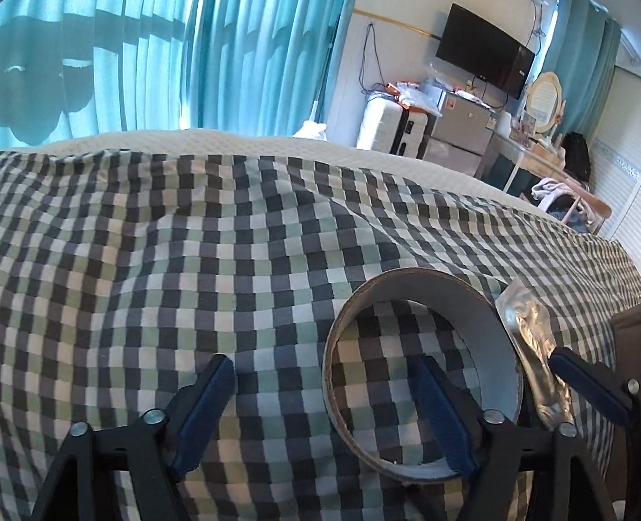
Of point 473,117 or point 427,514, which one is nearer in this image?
point 427,514

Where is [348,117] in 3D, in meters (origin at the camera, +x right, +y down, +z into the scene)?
(0.181, -0.926, 1.694)

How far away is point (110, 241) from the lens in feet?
0.44

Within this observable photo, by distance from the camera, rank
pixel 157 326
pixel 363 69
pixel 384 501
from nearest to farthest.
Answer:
pixel 384 501 → pixel 157 326 → pixel 363 69

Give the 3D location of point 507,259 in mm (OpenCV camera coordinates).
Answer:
(136, -4, 177)

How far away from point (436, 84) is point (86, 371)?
6.138 ft

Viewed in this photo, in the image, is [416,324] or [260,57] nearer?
[416,324]

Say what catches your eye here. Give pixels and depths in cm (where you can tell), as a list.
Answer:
- wide tape roll (497,333): 11.0 cm
- TV (483,51)
- checked cloth (194,253): 13.9 cm

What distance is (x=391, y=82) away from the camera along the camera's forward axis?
60.12 inches

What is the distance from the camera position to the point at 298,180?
6.72 inches

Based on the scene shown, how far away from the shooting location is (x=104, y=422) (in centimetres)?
8.6

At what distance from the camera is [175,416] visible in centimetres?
6.9

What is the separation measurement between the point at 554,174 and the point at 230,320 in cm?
221.7

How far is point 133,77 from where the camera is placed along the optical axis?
819mm

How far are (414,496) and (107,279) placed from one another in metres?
0.18

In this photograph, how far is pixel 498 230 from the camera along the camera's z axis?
8.02 inches

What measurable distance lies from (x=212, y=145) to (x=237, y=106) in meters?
1.77

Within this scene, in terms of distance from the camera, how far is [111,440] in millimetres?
55
